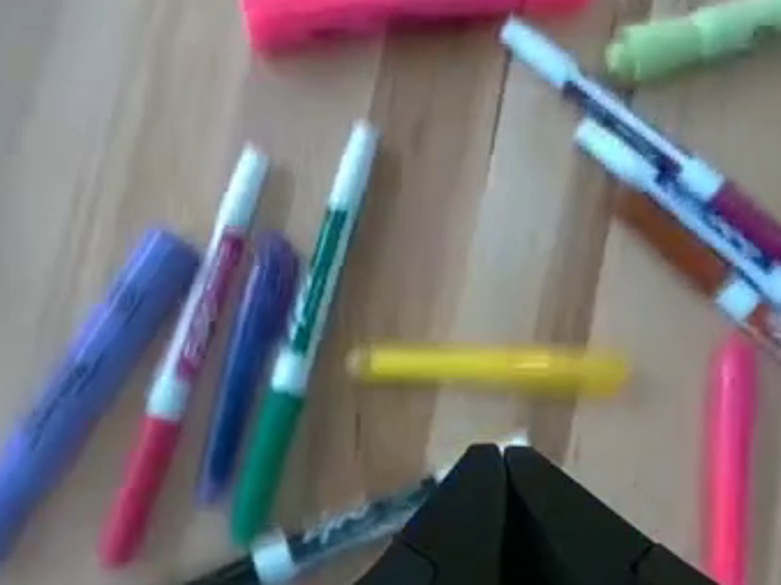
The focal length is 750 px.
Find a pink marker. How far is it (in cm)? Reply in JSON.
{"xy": [303, 12], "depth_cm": 24.2}
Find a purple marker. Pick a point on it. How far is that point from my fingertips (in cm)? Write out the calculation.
Where the fingertips would meet: at (514, 487), depth ≈ 11.0 cm
Purple marker: at (149, 290), depth ≈ 22.8 cm
Ahead = object depth − fingertip depth = 22.8 − 11.0 = 11.8 cm
Right of the fingertips ≈ -10.0 cm
Down from the fingertips ≈ -3.9 cm
Distance = √(ahead² + right² + down²) = √(11.8² + (-10.0)² + (-3.9)²) = 16.0 cm
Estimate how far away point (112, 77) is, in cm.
25.0
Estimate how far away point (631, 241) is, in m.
0.251
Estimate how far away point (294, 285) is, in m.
0.241
